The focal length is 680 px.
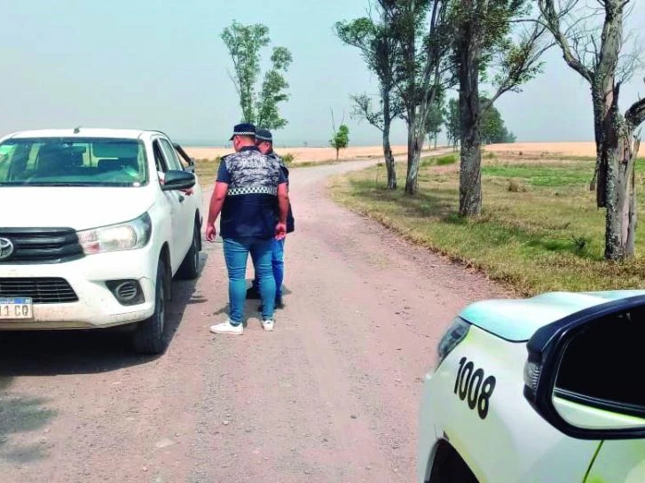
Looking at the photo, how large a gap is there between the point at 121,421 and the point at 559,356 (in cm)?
329

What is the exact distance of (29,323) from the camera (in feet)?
15.6

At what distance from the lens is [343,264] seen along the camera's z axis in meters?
9.71

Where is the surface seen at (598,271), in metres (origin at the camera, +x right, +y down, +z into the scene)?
(3.46, 0.38, 8.82)

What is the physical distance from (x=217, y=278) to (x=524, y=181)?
2591 cm

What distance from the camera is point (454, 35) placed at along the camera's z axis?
16622 mm

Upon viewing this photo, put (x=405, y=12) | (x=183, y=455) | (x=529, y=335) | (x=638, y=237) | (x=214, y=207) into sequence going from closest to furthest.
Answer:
(x=529, y=335) < (x=183, y=455) < (x=214, y=207) < (x=638, y=237) < (x=405, y=12)

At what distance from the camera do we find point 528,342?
72.9 inches

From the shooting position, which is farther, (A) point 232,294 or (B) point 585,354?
(A) point 232,294

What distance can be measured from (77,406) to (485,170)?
41.1m

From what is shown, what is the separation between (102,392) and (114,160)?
8.40 ft

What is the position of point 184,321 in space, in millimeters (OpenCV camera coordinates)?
(-1347, 777, 6596)

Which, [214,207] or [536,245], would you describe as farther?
[536,245]

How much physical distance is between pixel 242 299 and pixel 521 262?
462cm

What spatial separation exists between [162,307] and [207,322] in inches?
41.1

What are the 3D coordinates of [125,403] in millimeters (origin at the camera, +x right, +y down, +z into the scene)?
(-1324, 1092, 4535)

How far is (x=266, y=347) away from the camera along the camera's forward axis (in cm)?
579

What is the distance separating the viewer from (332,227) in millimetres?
13926

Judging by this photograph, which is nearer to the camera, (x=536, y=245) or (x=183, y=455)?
(x=183, y=455)

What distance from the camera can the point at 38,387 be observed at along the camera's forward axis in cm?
478

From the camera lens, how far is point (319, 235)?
1271 cm

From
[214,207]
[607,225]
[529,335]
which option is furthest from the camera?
[607,225]

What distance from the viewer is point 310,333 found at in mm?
6235
